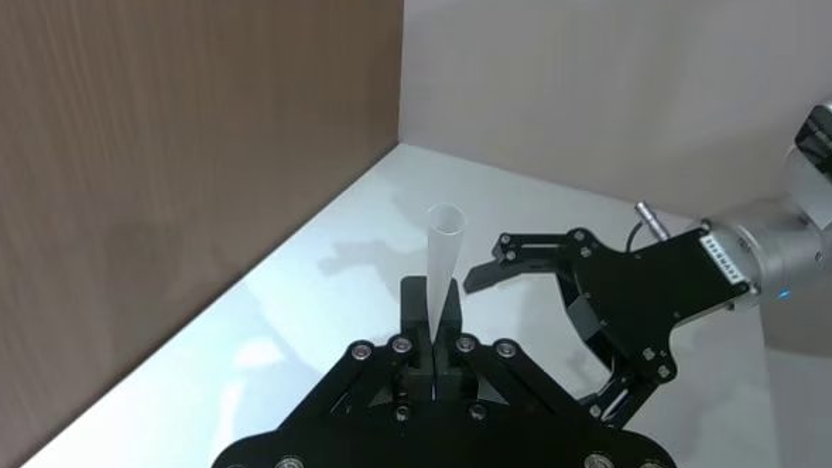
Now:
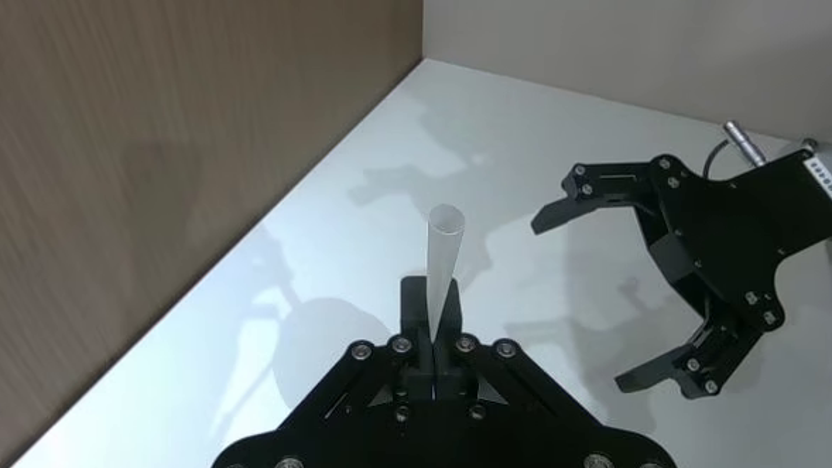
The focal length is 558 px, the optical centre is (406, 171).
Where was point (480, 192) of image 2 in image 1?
hidden
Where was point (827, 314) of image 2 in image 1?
[760, 390]
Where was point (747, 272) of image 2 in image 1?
[647, 331]
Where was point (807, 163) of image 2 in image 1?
[702, 240]
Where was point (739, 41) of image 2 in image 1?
[682, 136]
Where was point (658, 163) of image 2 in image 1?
[574, 235]
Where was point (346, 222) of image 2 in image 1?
[314, 291]
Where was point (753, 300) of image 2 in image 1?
[650, 356]
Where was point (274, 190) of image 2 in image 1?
[248, 258]
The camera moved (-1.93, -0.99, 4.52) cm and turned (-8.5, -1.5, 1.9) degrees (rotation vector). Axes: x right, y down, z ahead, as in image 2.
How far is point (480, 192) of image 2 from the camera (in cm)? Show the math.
Match in image 1: hidden, so can't triangulate
Estimated depth ≈ 58.9 cm
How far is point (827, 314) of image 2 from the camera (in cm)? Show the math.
Match in image 1: (760, 390)
Lens distortion: small
Without the rotation = (760, 390) rotated by (8.5, 1.5, -1.9) degrees = (770, 290)
Disparity in x = 770 - 827 = -57 px
Pixels from centre = 770 - 406 = 364 px
Depth = (focal length · move right - pixels from centre · move ahead) / disparity = (558 · (-1.93) - 364 · 4.52) / (-57) = (-1076.94 - 1645.28) / (-57) = -2722.22 / (-57) = 47.8 cm
